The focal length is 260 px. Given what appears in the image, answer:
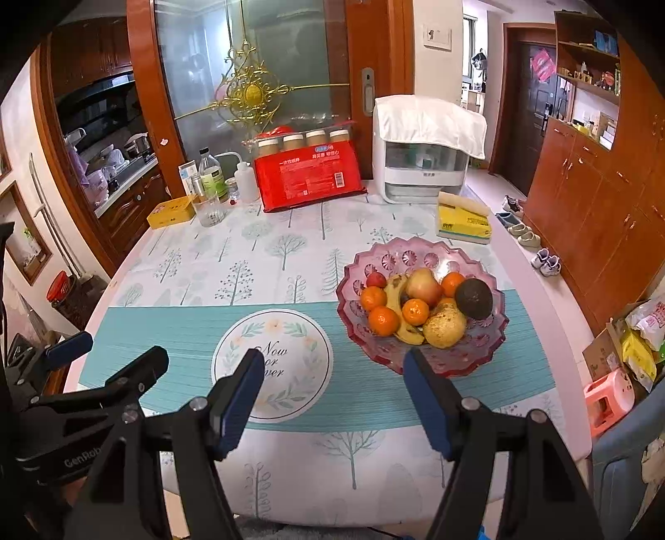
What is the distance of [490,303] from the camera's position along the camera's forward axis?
325 millimetres

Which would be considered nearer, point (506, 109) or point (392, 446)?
point (392, 446)

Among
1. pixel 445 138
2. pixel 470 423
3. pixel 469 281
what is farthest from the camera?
pixel 445 138

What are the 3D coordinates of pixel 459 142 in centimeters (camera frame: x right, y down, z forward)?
(31.2, -35.5, 49.9)

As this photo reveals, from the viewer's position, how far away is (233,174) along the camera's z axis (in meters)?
0.736

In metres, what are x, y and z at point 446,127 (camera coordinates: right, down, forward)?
(0.276, -0.387, 0.487)

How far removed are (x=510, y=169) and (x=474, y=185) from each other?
2.474ft

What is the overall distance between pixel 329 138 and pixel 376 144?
0.136m

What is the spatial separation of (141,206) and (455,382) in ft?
6.669

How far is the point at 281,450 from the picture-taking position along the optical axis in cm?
29.1

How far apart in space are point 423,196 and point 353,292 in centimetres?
42.9

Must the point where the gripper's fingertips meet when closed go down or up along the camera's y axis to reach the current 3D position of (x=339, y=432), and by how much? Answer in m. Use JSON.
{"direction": "down", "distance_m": 0.165}

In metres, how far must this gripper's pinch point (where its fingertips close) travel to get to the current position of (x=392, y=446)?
0.254

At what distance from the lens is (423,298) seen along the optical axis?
1.287 feet

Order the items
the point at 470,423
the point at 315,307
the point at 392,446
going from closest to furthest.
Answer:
the point at 470,423
the point at 392,446
the point at 315,307

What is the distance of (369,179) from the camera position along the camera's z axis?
0.798m

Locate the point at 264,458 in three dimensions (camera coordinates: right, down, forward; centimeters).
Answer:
(-9.6, 23.9, 28.3)

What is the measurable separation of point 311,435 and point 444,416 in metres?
0.297

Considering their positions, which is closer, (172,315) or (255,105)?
(172,315)

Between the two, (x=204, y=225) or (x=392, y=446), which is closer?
(x=392, y=446)

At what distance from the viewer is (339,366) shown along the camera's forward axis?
0.379 meters

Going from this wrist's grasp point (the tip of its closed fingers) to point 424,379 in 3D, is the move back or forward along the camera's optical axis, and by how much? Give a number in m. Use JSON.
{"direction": "back", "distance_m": 0.040}

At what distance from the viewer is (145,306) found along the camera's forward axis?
0.480 metres

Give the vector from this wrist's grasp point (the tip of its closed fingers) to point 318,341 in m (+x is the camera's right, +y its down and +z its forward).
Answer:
(-0.026, 0.054, 0.280)

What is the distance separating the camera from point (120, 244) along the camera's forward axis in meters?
1.204

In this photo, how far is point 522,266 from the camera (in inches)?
19.45

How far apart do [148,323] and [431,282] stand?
1.890 ft
